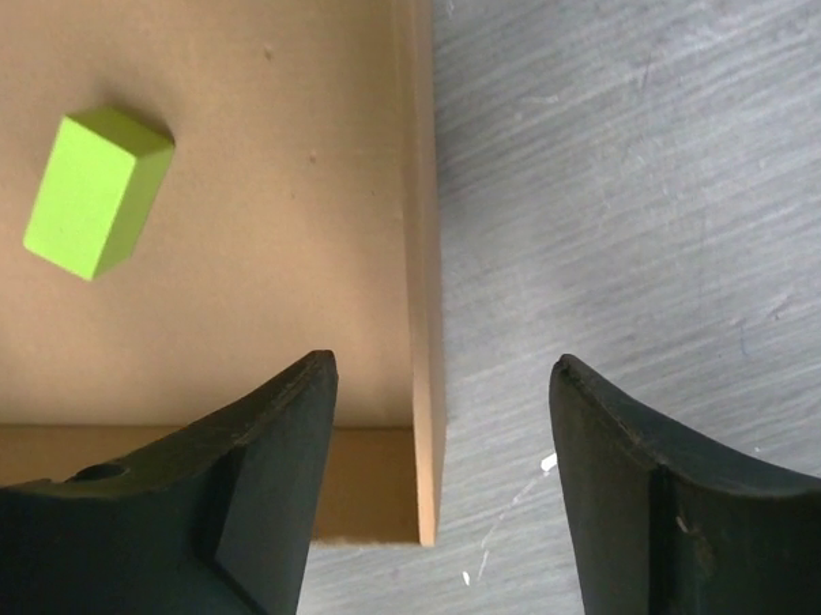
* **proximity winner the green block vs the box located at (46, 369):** The green block
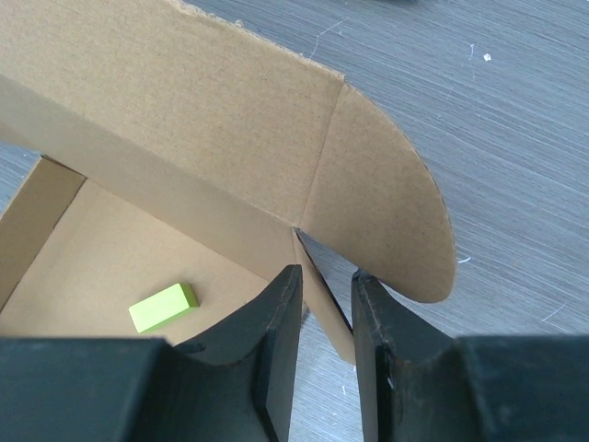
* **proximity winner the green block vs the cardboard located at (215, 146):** The cardboard
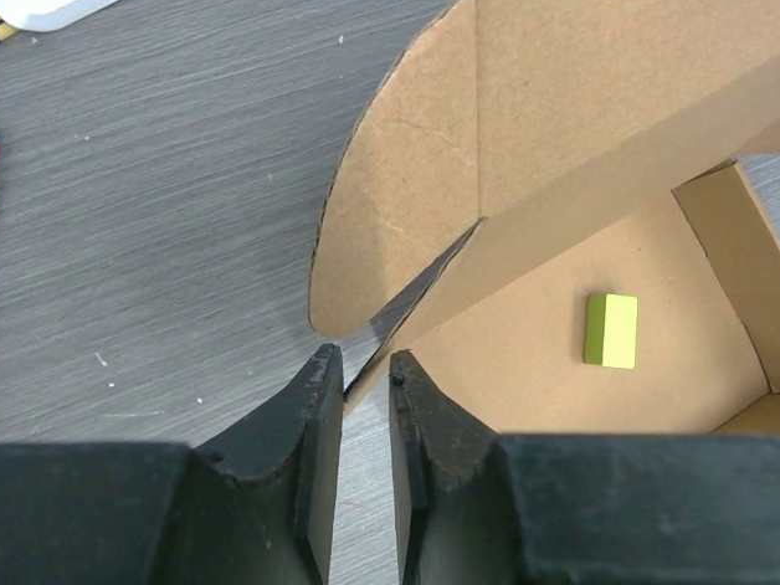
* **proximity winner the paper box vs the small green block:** The paper box
